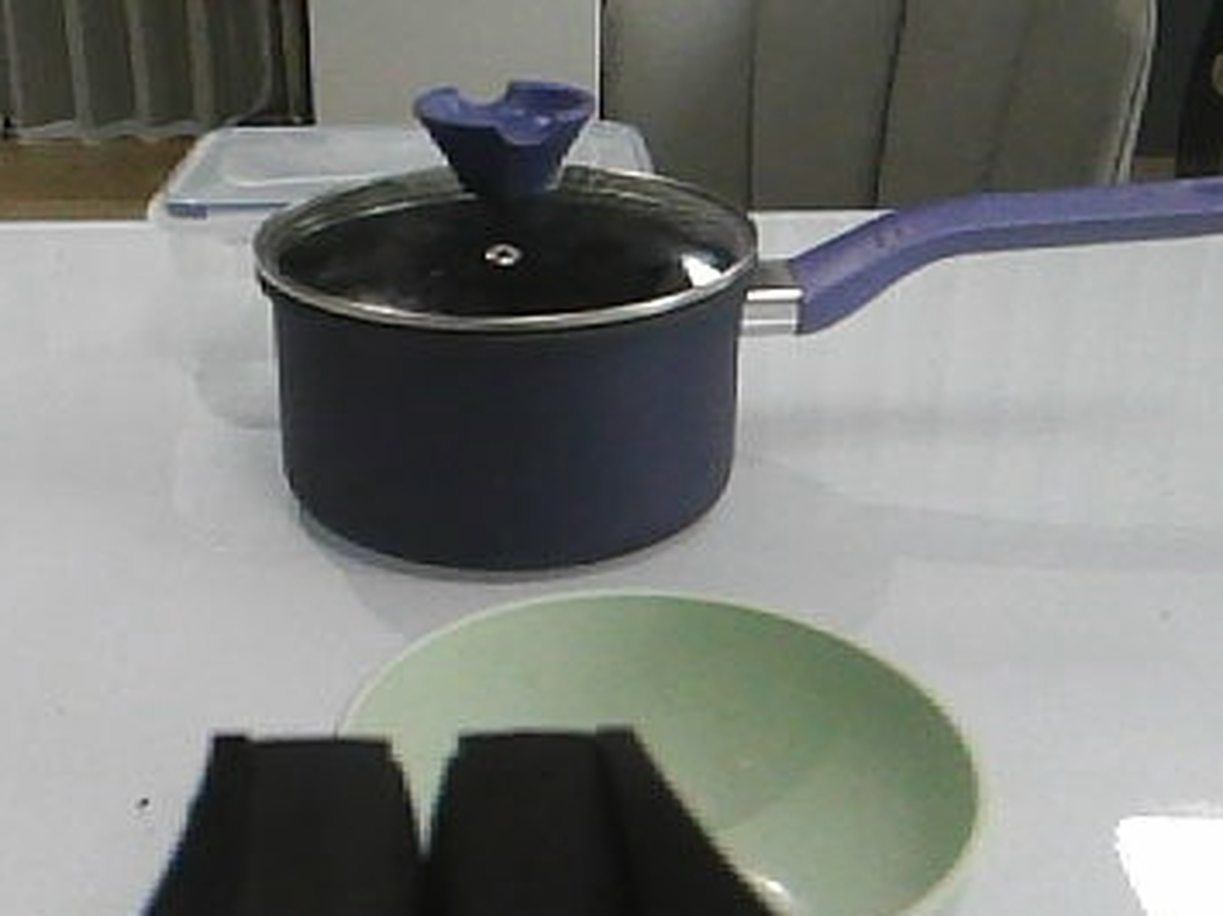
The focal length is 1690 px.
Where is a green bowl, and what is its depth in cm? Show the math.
Location: (749, 769)
Edges: (407, 653), (973, 841)
Span in the image = sqrt((973 - 407)^2 + (841 - 653)^2) = 596 px
Actual span ≈ 13.2 cm
Depth = focal length * actual span / span in the image = 1690 * 13.2 / 596 = 37.4 cm
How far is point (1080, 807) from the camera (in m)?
0.434
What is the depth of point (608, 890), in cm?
9.7
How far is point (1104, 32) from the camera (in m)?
1.413
